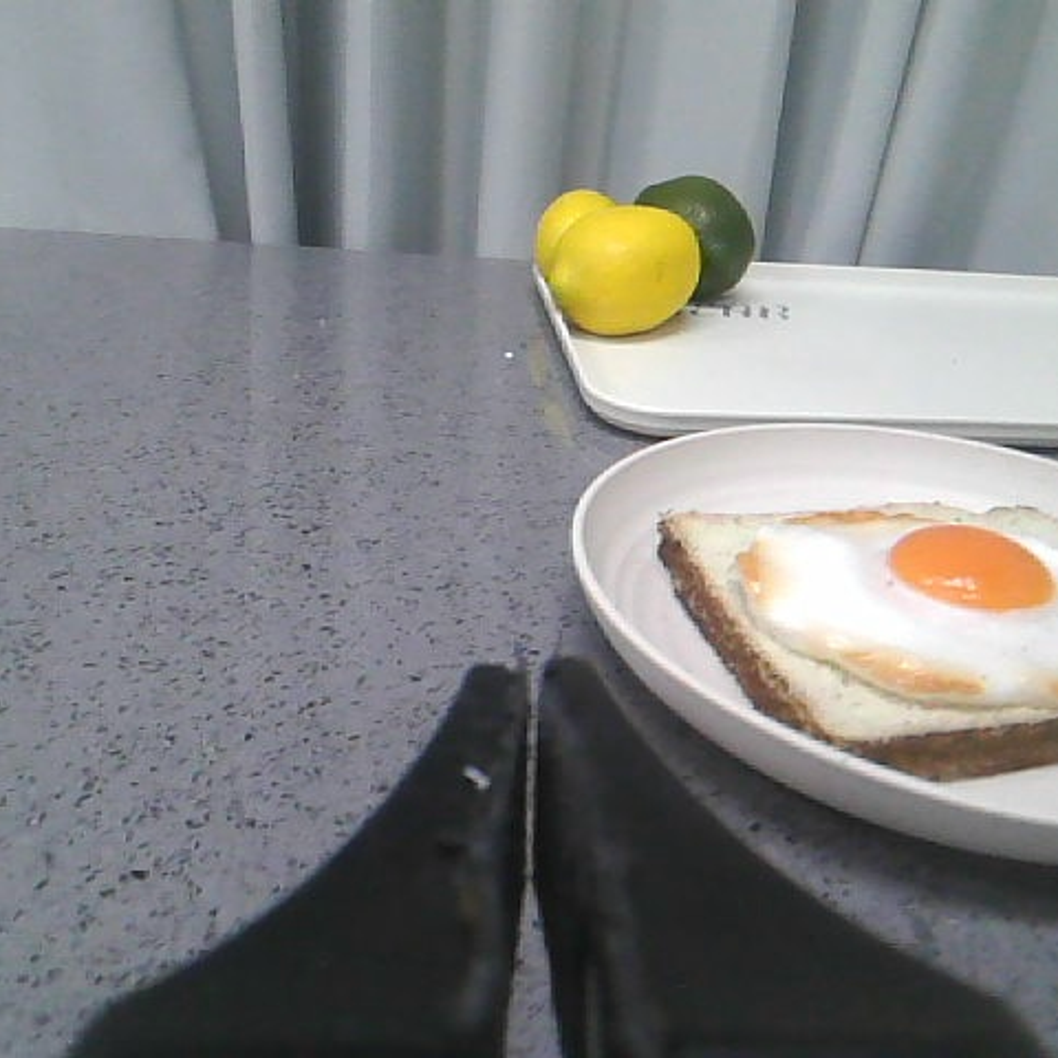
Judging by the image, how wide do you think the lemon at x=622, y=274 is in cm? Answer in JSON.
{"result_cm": 7}

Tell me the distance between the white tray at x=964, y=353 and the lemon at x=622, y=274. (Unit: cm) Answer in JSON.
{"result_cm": 19}

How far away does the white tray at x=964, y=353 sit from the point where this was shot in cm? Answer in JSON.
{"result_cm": 56}

